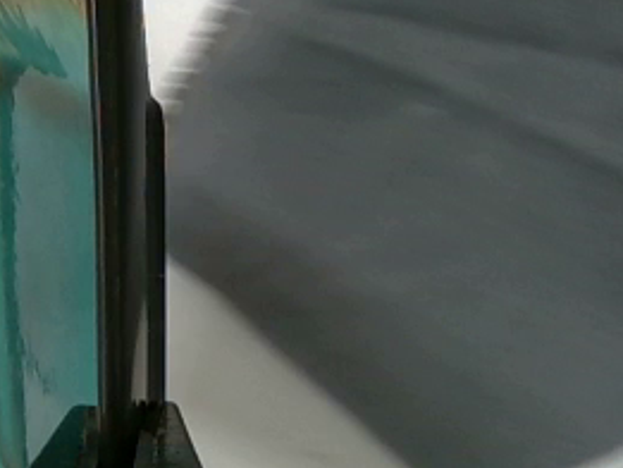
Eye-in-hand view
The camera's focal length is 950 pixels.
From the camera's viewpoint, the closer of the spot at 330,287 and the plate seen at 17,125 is the plate seen at 17,125.
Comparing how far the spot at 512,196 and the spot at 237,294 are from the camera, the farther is the spot at 237,294.
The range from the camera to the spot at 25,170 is 208mm.
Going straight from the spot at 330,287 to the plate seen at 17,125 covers 161mm.
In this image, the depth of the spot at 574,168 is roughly 296mm.
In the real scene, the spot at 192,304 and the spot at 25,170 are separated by 192mm, point to point.
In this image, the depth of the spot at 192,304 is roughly 395mm.
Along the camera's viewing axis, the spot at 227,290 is 376mm out.
